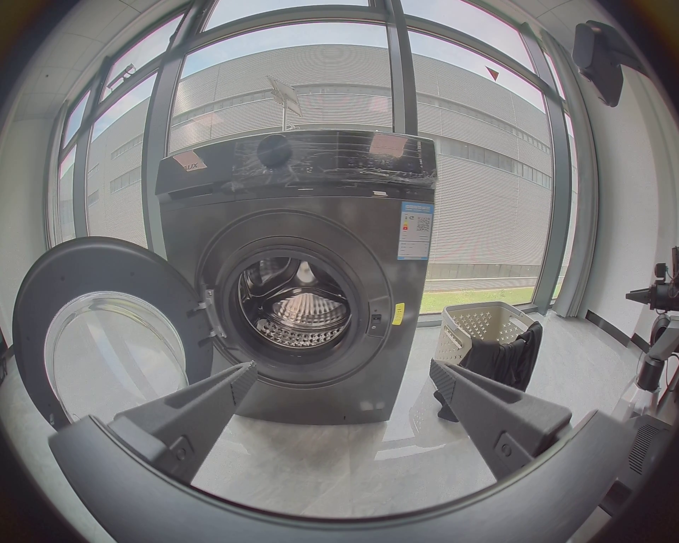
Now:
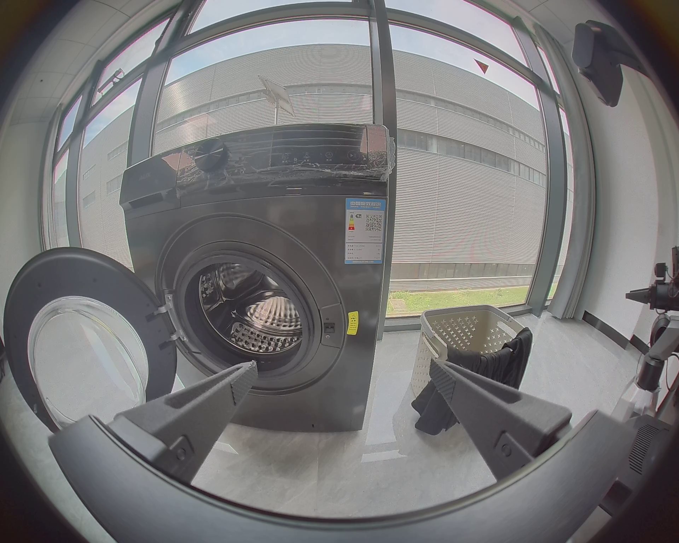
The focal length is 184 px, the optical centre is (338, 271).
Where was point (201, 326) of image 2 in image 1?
[240, 322]
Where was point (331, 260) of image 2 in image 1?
[384, 256]
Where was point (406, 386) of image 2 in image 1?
[424, 380]
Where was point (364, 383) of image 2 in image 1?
[400, 371]
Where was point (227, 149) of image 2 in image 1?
[292, 147]
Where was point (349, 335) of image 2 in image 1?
[393, 325]
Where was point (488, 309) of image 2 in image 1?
[501, 306]
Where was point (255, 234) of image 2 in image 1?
[316, 230]
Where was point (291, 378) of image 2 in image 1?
[333, 370]
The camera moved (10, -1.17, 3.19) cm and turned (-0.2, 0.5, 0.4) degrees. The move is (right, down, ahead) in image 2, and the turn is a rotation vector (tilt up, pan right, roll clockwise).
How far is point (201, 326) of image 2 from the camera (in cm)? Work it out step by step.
Match in image 1: (240, 322)
Lens distortion: too large to triangulate
Depth ≈ 40.5 cm
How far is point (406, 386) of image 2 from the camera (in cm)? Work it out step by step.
Match in image 1: (424, 380)
Lens distortion: too large to triangulate
Depth ≈ 70.5 cm
